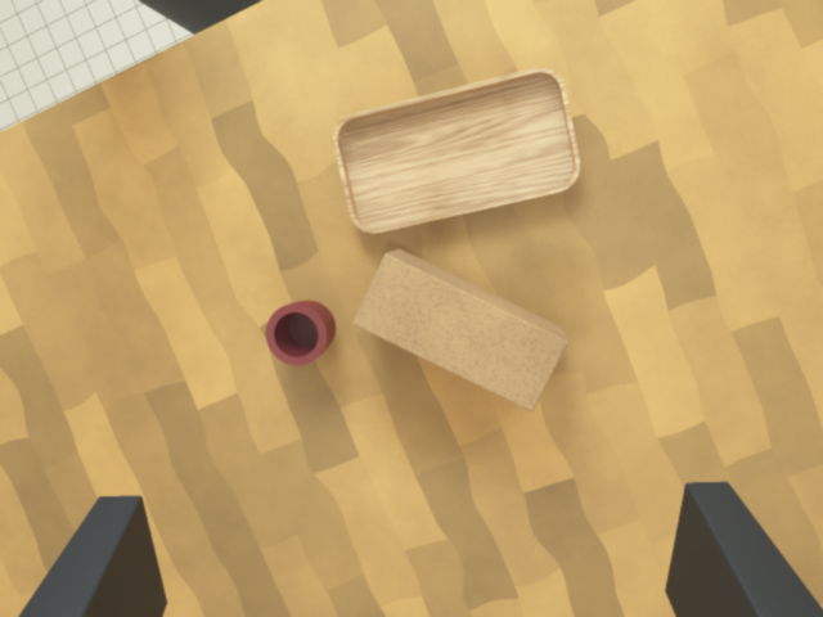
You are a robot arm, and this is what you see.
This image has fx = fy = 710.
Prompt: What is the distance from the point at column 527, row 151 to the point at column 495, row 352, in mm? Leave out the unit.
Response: 109

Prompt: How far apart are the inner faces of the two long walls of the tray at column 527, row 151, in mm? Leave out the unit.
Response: 57

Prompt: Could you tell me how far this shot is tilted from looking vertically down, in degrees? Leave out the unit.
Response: 10

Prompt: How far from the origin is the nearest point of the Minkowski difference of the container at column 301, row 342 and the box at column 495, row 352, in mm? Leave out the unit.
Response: 20

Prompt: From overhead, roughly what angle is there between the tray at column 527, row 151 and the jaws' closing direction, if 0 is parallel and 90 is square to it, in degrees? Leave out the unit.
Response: 11

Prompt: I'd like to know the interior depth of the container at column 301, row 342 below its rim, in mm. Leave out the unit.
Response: 24

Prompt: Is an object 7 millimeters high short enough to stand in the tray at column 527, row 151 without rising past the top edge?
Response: yep

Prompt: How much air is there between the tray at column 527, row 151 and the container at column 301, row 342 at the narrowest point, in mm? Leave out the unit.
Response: 47

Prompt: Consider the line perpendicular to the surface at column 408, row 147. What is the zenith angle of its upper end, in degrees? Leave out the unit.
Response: 0

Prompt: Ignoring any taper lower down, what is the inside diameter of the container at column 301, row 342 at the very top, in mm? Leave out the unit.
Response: 24

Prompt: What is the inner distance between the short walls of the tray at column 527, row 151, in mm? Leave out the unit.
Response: 115

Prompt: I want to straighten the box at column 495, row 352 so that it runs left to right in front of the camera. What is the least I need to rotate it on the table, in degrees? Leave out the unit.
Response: 25

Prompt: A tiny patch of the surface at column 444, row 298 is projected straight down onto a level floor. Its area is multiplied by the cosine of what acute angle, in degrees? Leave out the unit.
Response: 0

